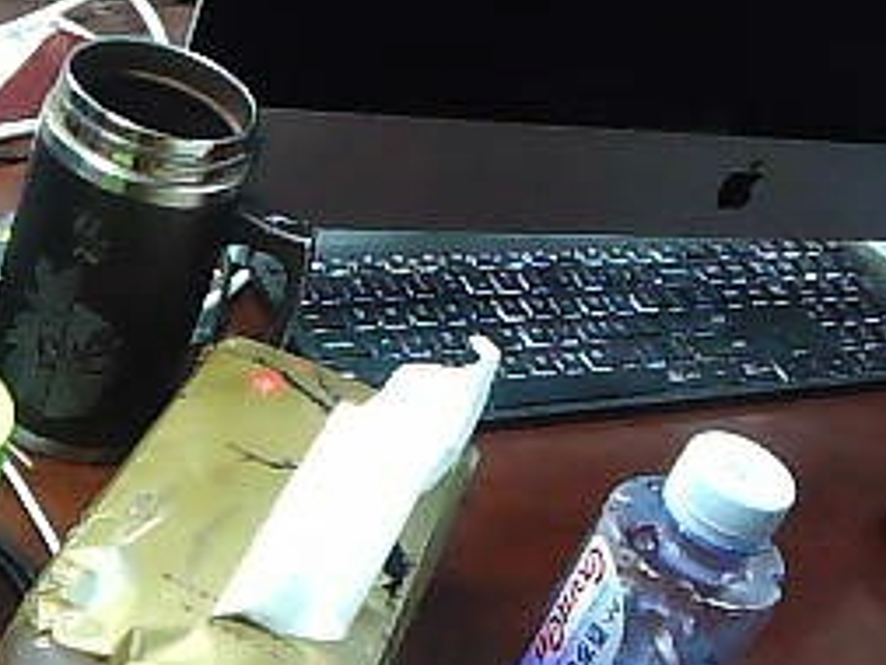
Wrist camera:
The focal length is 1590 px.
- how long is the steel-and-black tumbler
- About 17.0 centimeters.
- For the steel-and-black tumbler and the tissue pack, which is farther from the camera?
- The steel-and-black tumbler.
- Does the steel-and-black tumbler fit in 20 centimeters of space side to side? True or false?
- True.
